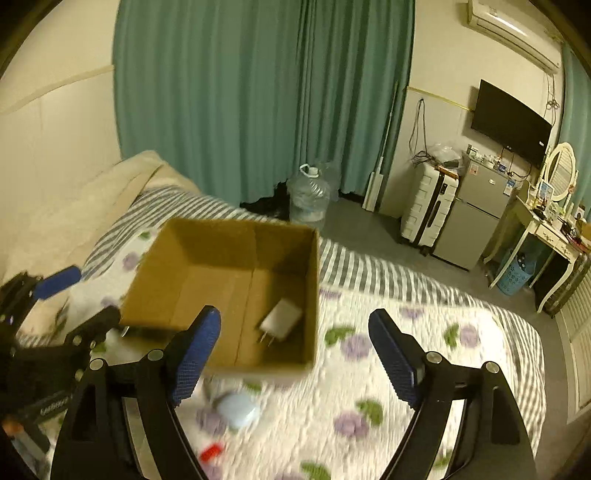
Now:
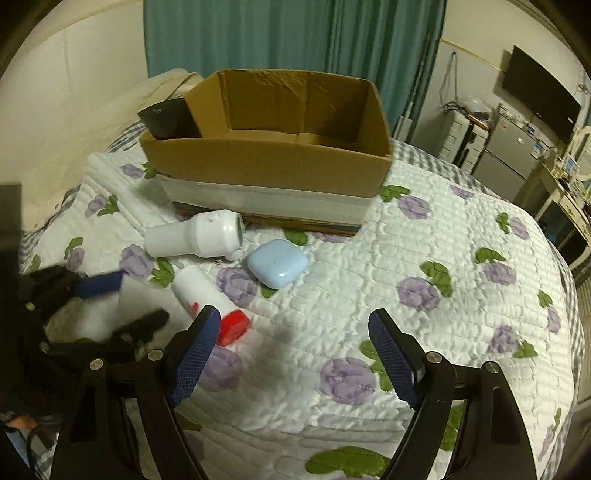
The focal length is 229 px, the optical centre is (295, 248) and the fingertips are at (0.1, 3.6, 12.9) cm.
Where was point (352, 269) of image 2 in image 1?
[296, 412]
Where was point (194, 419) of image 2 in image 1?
out of view
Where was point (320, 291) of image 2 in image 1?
[271, 430]
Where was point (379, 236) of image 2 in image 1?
[321, 381]
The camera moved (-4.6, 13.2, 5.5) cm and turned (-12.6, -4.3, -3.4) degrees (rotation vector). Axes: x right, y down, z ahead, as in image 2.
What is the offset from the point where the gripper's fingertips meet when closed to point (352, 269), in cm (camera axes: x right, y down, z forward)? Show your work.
Same point in image 1: (296, 412)
Lens distortion: too large to triangulate
Depth by eye ≈ 22.2 cm
Right of the camera ≈ 5.7 cm
Down from the camera ≈ 2.2 cm
From the fingertips = (right, down, depth) - fingertips = (5.7, 2.2, 22.2) - (0.1, 3.6, 12.9) = (5.6, -1.4, 9.3) cm
Between the fingers? no
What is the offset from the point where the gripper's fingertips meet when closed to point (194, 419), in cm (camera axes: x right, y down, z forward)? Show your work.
Same point in image 1: out of view, so can't triangulate
Depth by eye ≈ 12.9 cm
Right of the camera ≈ -8.0 cm
Down from the camera ≈ 13.6 cm
From the fingertips = (right, down, depth) - fingertips = (-8.0, 13.6, 12.9) - (0.1, 3.6, 12.9) = (-8.1, 10.0, 0.0) cm
Between the fingers? no
